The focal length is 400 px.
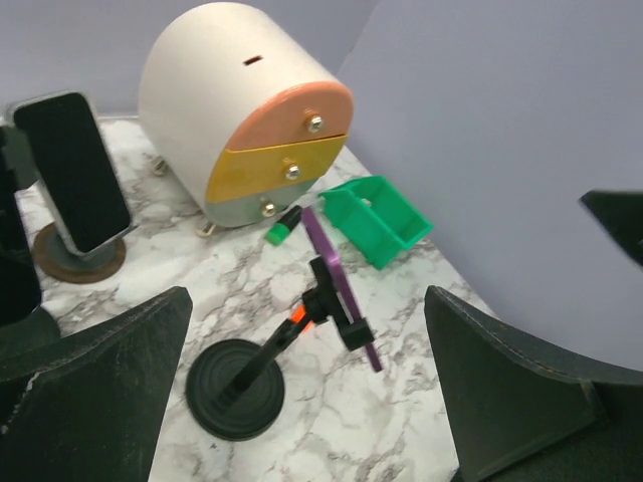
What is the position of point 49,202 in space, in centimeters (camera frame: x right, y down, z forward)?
(-25.1, -4.0, 35.6)

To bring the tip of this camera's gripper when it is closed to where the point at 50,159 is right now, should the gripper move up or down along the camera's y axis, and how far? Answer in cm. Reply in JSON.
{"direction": "up", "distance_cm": 9.6}

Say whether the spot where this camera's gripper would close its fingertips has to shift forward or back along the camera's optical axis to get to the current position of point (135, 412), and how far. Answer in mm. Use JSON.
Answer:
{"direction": "back", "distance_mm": 44}

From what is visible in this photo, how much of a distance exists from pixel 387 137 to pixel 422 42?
0.198 m

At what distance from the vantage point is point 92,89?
0.577 metres

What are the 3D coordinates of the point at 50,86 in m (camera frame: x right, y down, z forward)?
(-0.378, -0.219, 0.536)

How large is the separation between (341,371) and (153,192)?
0.365 m

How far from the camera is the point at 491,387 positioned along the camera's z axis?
0.295ft

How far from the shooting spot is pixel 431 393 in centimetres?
57.9

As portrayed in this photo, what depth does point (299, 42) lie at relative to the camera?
767 mm

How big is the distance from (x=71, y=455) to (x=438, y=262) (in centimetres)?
77.4

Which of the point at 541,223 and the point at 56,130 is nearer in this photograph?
the point at 56,130

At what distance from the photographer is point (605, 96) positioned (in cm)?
61.0

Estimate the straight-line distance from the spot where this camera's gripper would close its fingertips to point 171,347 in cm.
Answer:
5.0

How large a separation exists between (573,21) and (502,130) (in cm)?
18.7

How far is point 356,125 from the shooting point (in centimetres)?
92.4

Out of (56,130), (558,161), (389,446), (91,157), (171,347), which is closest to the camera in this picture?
(171,347)

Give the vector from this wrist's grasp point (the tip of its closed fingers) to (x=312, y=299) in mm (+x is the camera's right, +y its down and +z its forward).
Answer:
(-2, 23, 155)

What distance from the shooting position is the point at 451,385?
0.388 feet

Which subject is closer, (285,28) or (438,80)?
(285,28)

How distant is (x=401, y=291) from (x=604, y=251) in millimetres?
352

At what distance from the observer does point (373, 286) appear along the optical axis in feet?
2.176

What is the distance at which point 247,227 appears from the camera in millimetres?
609

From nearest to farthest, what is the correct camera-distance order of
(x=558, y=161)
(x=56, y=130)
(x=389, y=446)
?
(x=56, y=130) < (x=389, y=446) < (x=558, y=161)

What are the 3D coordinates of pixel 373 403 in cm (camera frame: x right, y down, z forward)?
(6.4, 20.9, 52.1)

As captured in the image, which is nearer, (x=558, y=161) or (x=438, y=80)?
(x=558, y=161)

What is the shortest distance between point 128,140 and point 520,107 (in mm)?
660
